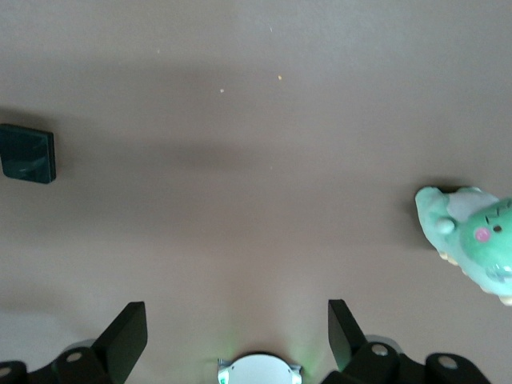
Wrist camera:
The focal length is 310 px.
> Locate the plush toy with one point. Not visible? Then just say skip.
<472, 240>
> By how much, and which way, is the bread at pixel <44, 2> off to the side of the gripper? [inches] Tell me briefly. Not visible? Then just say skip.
skip
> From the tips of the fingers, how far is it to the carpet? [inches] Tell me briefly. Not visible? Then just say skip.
skip
